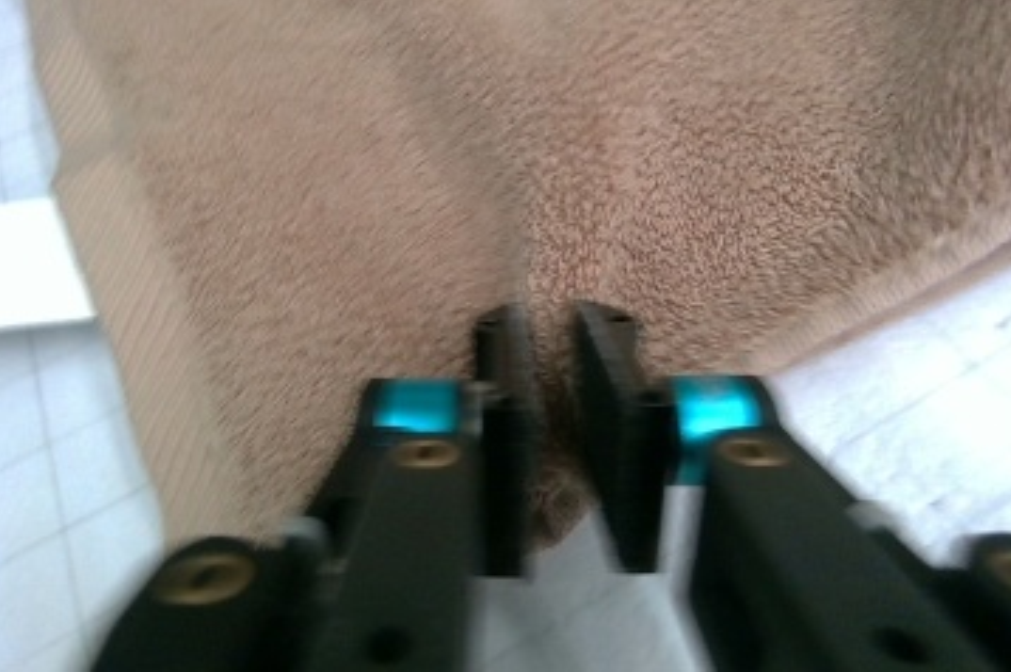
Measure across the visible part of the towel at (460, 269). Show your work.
True size ≈ 16.9 cm
Edge pixels: (86, 269), (981, 269)
Size in pixels = 981 − 86 = 895 px
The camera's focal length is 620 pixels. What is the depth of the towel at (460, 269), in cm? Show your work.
Depth = focal length × true size / size in pixels = 620 × 16.9 / 895 = 11.7 cm
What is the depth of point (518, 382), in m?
0.08
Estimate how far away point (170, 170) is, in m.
0.14
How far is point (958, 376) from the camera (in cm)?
11.4
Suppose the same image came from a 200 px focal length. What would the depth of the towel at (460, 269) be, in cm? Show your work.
Depth = focal length × true size / size in pixels = 200 × 16.9 / 895 = 3.8 cm
